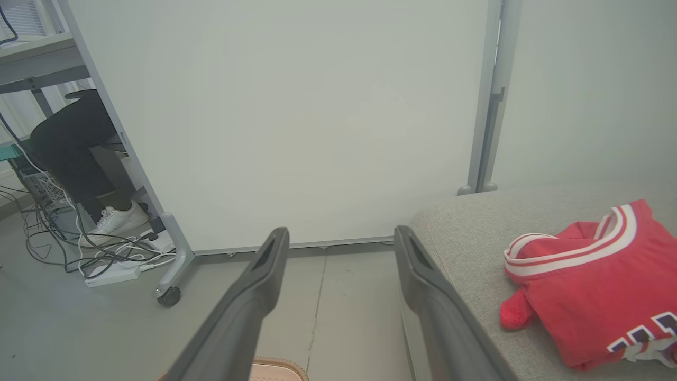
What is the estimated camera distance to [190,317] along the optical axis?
77.6cm

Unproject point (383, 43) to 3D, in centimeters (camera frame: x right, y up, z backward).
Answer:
(10.4, 39.7, -60.1)

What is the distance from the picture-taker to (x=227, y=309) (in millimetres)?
70

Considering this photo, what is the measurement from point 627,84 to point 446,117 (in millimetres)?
460

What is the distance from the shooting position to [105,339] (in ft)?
2.406

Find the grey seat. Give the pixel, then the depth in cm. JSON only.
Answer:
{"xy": [465, 232], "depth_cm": 40.1}

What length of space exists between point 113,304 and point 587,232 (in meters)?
1.227

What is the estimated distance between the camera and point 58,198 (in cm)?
115.2

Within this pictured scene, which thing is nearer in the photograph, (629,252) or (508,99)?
(629,252)

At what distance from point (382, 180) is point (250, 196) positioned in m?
0.412

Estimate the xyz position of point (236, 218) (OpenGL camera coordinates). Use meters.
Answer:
(-0.340, -0.019, -0.858)

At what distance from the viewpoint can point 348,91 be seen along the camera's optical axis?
65.7 cm

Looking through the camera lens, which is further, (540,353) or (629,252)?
(540,353)

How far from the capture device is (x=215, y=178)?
78.5cm

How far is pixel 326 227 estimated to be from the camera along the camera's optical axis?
868 millimetres

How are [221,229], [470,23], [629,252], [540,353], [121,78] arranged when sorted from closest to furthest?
[629,252]
[540,353]
[470,23]
[121,78]
[221,229]

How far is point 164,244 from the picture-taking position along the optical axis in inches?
43.83

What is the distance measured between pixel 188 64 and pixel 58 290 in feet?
3.328
